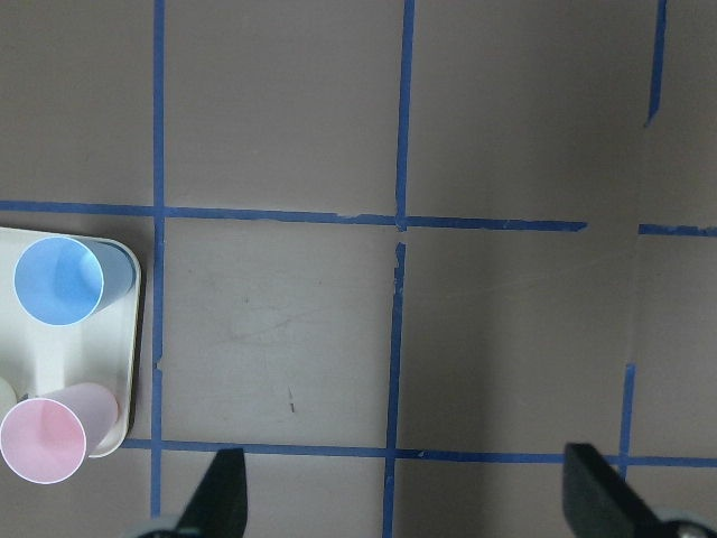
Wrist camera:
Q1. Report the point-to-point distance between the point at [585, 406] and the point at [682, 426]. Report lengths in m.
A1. 0.105 m

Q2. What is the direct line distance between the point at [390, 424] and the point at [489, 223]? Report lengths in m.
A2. 0.227 m

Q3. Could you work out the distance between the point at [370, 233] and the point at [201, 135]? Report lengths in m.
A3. 0.191 m

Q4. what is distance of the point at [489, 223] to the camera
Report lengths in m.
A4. 0.516 m

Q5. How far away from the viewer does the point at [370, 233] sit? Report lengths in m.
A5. 0.516 m

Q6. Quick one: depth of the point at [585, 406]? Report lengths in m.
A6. 0.533 m

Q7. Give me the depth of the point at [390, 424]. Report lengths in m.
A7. 0.534 m

